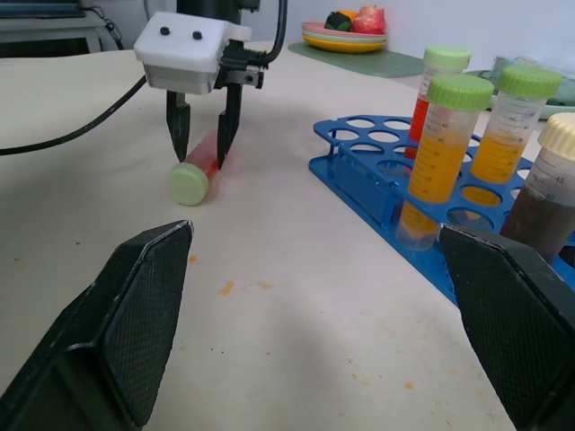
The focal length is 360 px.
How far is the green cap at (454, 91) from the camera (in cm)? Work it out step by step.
True span ≈ 3.2 cm
Edge pixels: (429, 86), (490, 98)
Span in the image = √((490 − 429)² + (98 − 86)²) = 62 px
Distance = focal length × true span ÷ span in the image = 360 × 3.2 ÷ 62 = 18.6 cm
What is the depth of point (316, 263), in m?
0.245
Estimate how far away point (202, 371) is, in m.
0.176
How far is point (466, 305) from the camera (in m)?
0.085
